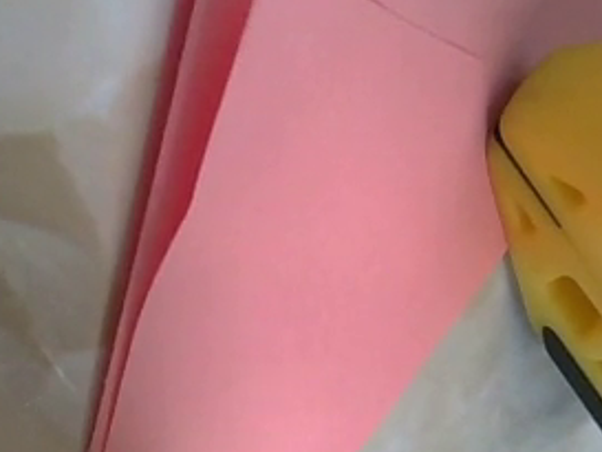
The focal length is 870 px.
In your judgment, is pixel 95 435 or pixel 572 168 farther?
pixel 572 168

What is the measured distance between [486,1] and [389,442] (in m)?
0.061

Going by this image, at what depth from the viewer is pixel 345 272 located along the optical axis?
4.15 inches

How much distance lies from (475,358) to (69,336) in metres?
0.083

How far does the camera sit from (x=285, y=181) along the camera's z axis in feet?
0.304

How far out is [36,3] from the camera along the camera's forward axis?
6.5cm

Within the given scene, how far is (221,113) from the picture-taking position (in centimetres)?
8.3

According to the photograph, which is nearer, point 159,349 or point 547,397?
point 159,349

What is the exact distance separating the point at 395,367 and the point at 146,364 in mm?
48

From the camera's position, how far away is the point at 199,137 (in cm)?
8.1

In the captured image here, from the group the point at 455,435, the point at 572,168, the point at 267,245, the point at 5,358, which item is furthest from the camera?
the point at 455,435

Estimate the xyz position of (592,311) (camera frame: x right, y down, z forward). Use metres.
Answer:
(0.041, 0.013, 0.131)

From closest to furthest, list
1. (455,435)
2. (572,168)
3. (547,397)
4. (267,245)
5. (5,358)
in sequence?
(5,358) < (267,245) < (572,168) < (455,435) < (547,397)

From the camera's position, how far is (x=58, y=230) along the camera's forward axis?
71mm

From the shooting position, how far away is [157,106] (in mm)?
77

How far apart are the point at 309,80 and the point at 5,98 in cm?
3.7

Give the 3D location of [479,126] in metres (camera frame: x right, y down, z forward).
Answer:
(0.023, -0.013, 0.123)

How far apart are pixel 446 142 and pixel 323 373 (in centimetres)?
3.4

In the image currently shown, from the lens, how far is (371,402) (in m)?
0.118

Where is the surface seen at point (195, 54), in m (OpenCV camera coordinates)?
(-0.010, -0.015, 0.079)

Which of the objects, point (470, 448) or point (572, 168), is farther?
point (470, 448)

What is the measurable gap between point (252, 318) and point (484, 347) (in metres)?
0.061

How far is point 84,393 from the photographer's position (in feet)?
0.253
